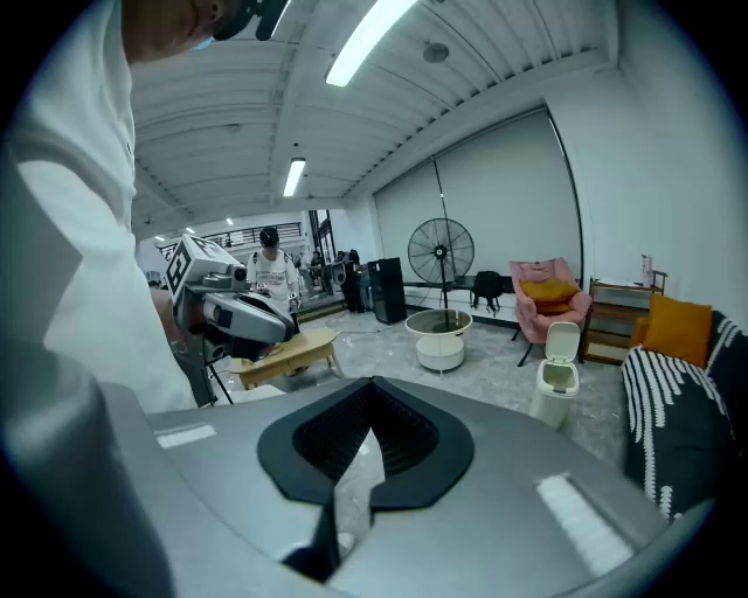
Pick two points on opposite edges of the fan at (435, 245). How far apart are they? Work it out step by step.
Actual span: about 76.0 cm
Edges: (420, 227), (462, 276)
Span in the image = sqrt((462 - 420)^2 + (276 - 227)^2) = 65 px
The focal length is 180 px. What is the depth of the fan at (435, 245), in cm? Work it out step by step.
Distance = focal length * actual span / span in the image = 180 * 76.0 / 65 = 210.5 cm
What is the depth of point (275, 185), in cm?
271.0
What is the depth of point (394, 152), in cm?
257.6
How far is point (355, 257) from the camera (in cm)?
355.1
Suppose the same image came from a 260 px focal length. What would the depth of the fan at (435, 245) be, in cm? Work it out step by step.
Distance = focal length * actual span / span in the image = 260 * 76.0 / 65 = 304.0 cm
